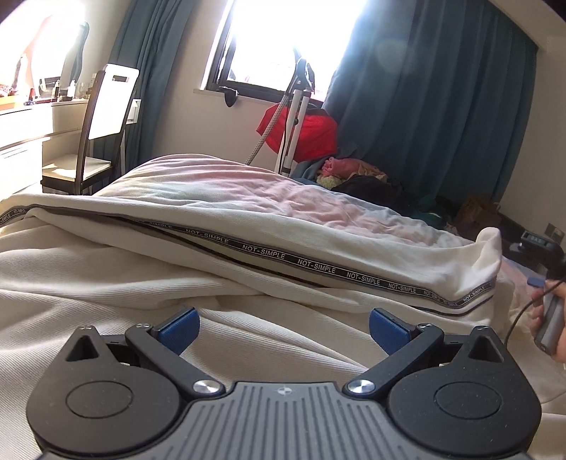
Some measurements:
Operator: Estimate how far pixel (x=209, y=162) lies from pixel (x=124, y=160) in the physical scene. In meters, please. Just the number.
Robot: 1.28
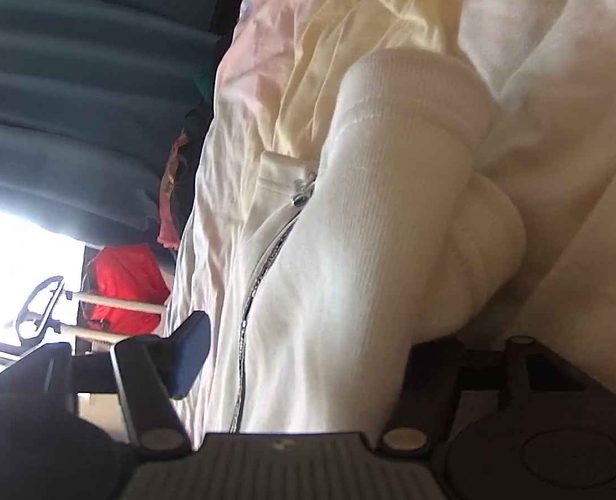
Operator: Estimate how far pixel (x=512, y=30) lies from pixel (x=437, y=15) in the physical scene. In meters, please. Just the number.
Robot: 0.06
